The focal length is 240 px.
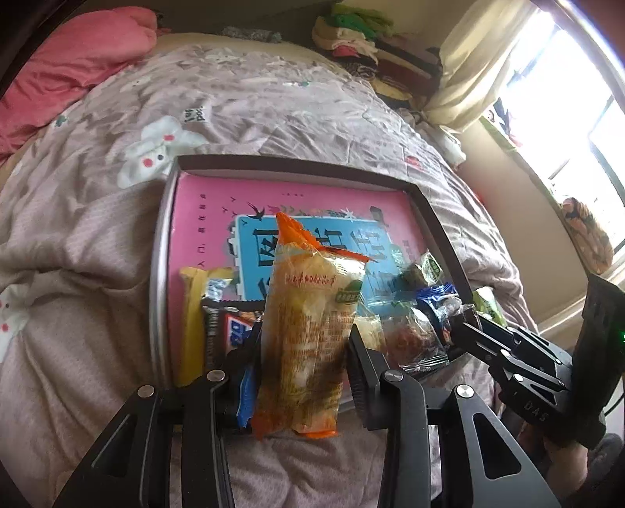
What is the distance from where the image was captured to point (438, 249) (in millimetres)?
276

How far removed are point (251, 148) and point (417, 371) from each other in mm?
311

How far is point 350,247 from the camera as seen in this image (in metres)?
0.238

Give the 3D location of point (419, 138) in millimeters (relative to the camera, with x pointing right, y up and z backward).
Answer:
(328, 381, -583)

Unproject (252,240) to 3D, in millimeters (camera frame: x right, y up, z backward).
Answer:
(-48, 23, -205)

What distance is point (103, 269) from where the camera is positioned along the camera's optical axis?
12.5 cm

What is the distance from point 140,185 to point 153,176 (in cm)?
2.3

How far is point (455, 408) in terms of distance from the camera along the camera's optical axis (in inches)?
2.22

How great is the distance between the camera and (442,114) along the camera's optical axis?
1.202m

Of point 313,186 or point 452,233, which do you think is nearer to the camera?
point 313,186

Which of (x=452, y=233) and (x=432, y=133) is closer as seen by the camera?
(x=452, y=233)

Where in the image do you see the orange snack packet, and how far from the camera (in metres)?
[309, 344], 0.089 metres

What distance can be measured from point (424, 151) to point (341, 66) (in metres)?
1.140

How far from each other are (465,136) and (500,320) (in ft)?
5.946

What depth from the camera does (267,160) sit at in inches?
8.98

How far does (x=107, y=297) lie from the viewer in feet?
0.451

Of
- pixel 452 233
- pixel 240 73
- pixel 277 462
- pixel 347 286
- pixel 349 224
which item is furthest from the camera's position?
pixel 240 73

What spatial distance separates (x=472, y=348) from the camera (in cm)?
14.3
